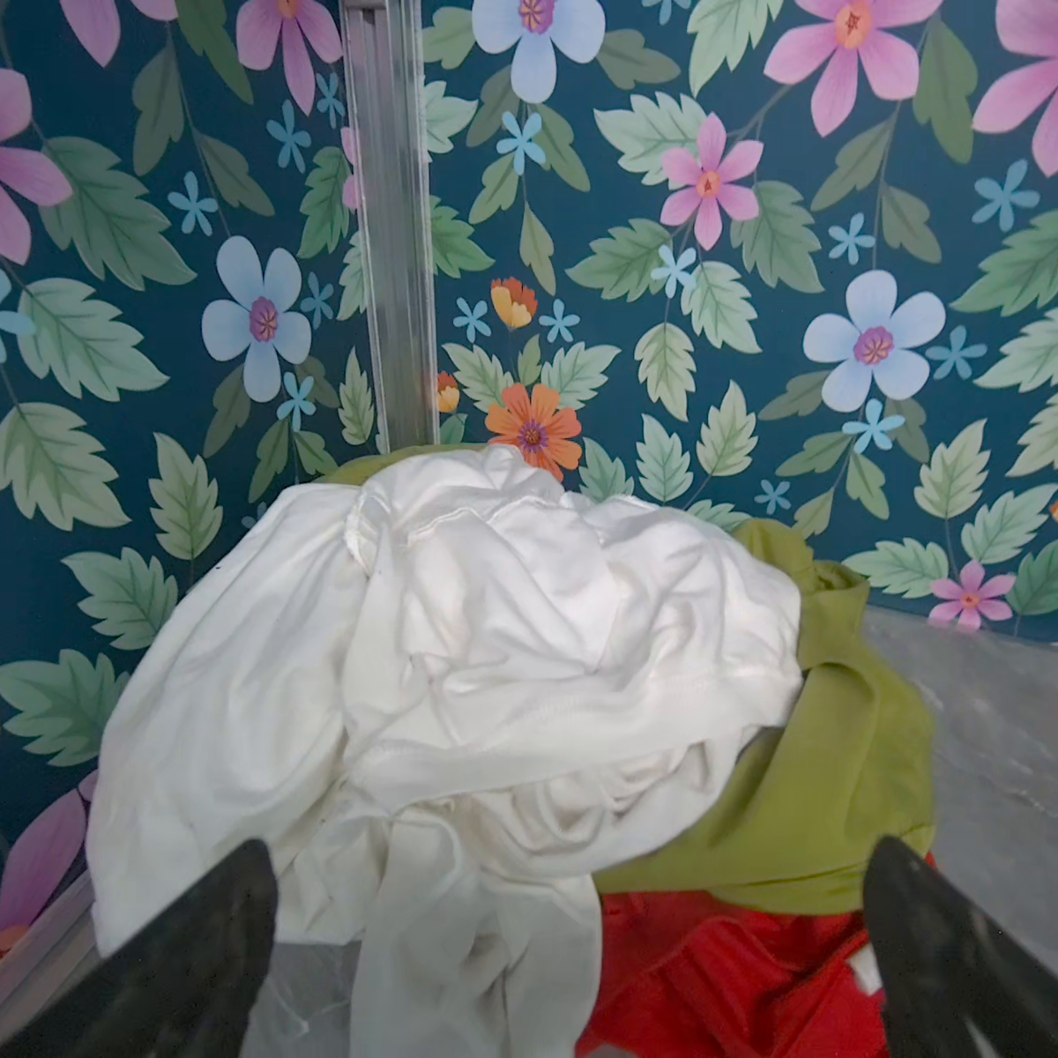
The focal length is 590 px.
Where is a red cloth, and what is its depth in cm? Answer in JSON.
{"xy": [723, 982], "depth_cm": 21.2}
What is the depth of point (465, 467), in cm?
36.1
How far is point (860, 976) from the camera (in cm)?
20.6
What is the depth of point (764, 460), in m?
0.470
